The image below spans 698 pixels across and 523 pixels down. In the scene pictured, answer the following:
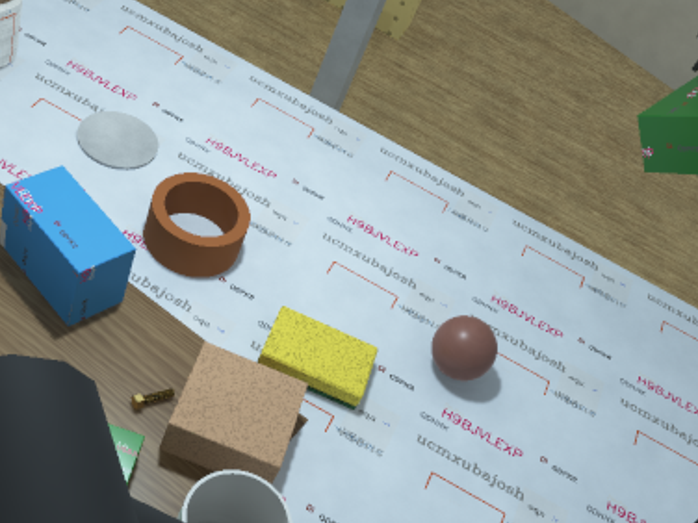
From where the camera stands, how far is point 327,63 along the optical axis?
2.294 metres

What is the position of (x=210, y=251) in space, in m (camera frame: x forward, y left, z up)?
(0.960, 0.137, 0.010)

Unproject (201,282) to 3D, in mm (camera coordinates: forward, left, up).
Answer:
(984, 150, -22)

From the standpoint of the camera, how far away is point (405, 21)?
109.22 inches

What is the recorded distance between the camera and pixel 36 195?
88.0 cm

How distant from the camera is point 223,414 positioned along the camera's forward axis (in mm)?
835

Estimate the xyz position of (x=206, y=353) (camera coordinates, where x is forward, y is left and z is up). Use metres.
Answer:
(0.872, 0.128, -0.083)

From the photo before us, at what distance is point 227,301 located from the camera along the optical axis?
97.9cm

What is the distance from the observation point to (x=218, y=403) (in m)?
0.841

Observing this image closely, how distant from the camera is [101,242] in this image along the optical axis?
0.870m

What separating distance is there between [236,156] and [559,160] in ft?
5.671

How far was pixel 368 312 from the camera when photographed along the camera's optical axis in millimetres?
1034

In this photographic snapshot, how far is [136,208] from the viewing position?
1.020 m
